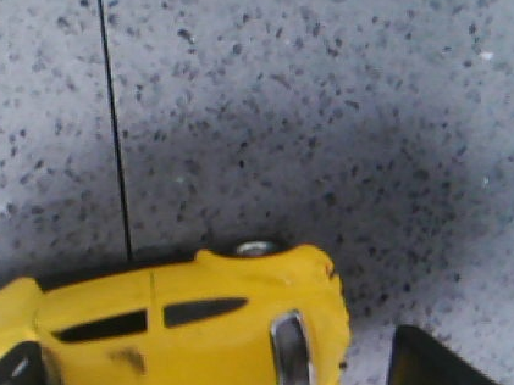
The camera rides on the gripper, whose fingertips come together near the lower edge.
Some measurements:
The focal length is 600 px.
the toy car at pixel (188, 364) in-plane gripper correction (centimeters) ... 0.8 left, 0.4 up
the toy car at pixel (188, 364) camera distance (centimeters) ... 11.4
